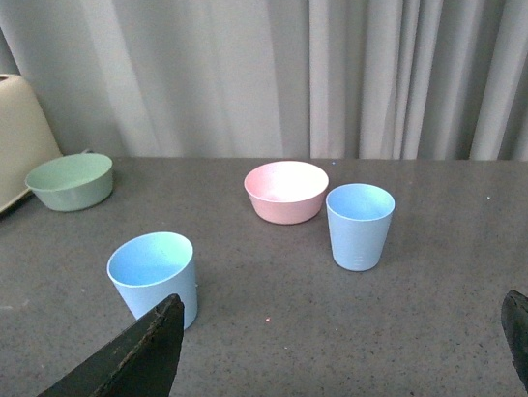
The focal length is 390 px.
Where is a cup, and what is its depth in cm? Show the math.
Pixel: (360, 209)
Edges: (342, 267), (365, 184)
Size in the image = sqrt((365 - 342)^2 + (267 - 184)^2) = 86 px
Actual size: about 10.3 cm
Distance from the camera = focal length * actual size / size in the image = 390 * 10.3 / 86 = 46.7 cm
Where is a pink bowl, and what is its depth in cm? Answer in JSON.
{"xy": [286, 190], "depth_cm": 60.5}
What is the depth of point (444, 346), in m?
0.37
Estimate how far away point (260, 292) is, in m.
0.43
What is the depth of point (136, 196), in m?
0.61
